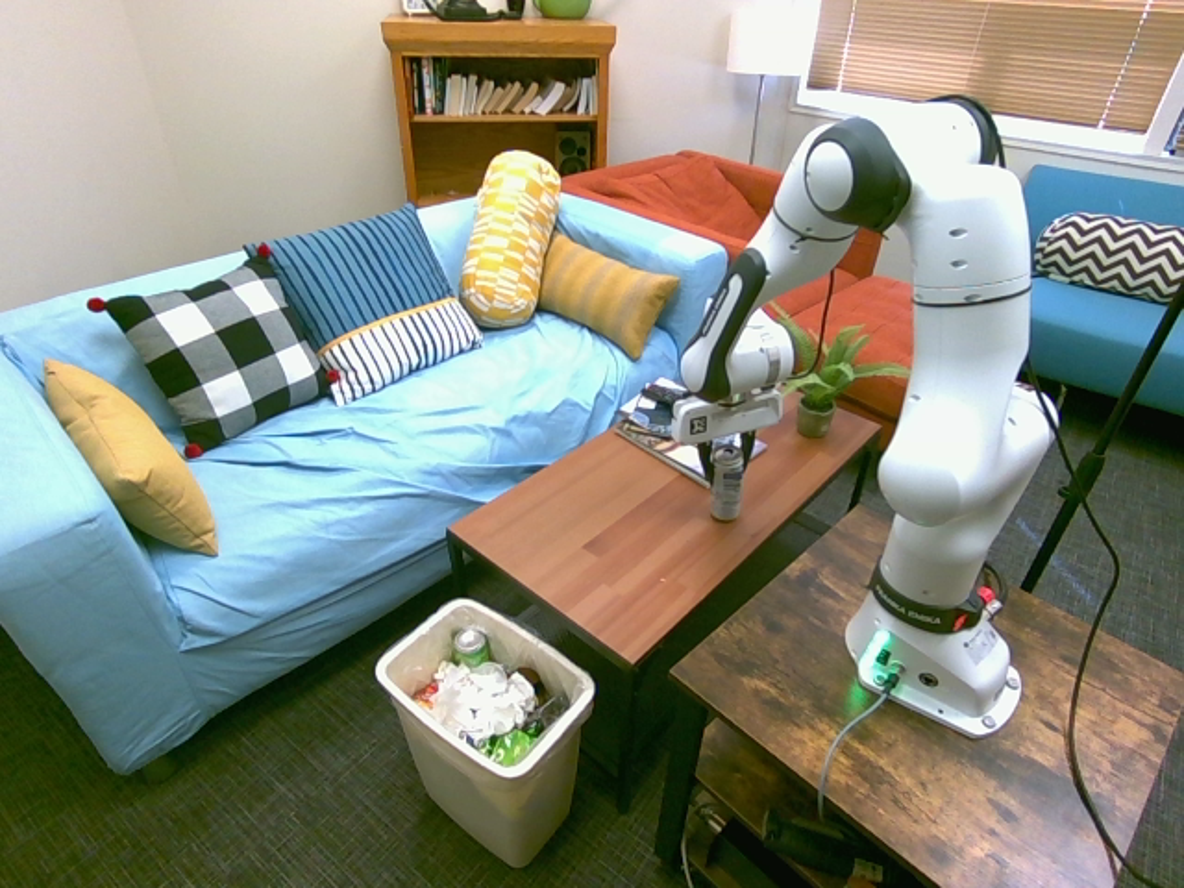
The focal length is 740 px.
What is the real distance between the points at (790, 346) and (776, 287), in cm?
16.8
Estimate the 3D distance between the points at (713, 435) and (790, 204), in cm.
46.2
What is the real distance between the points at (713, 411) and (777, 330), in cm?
19.3
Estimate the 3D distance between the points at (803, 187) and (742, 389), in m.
0.313
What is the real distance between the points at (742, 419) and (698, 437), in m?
0.085
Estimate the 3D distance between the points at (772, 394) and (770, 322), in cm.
17.1
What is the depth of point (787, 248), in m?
0.915
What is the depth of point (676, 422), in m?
1.240
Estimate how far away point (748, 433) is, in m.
1.288
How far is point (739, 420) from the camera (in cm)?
126.0
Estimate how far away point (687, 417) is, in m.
1.223
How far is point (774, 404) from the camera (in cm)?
126.6
